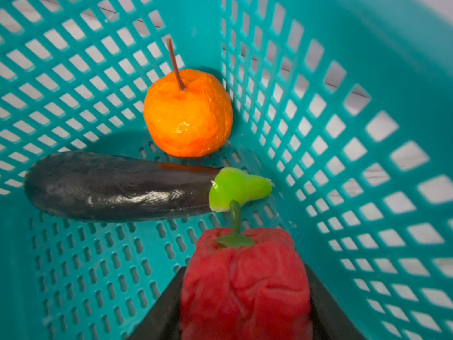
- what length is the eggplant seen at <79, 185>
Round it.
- 14 cm
